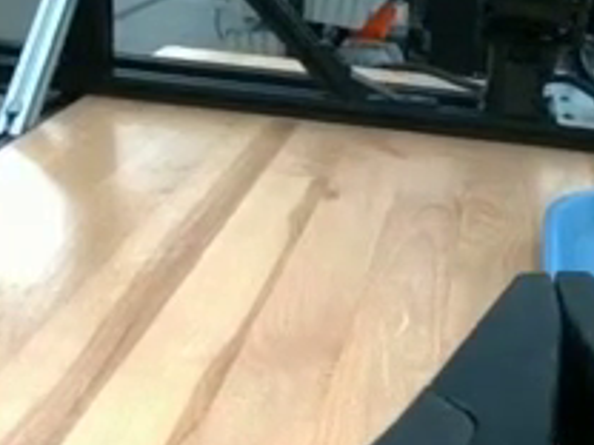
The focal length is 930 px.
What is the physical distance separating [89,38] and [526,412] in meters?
0.75

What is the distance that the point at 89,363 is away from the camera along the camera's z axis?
0.43 m

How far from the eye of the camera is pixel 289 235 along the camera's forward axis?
0.56 metres

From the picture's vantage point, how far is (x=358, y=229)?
0.57 metres

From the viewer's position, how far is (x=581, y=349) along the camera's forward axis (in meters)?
0.08

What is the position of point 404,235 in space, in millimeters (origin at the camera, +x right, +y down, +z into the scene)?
(66, 8, 564)

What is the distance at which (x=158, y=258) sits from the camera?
53.0 centimetres

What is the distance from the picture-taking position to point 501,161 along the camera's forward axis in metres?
0.69

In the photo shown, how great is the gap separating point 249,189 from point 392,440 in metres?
0.56

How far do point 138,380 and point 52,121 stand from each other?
0.36 m

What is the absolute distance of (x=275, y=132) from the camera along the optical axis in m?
0.73

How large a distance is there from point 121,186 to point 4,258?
0.11m

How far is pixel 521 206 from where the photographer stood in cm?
61.2

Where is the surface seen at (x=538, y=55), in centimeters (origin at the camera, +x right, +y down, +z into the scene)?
(19.1, -13.2, 71.1)

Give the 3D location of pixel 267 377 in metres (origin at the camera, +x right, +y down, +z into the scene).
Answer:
(-0.011, 0.068, 0.426)

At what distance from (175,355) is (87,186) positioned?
21.1 centimetres

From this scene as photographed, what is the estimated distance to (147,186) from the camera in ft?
2.05
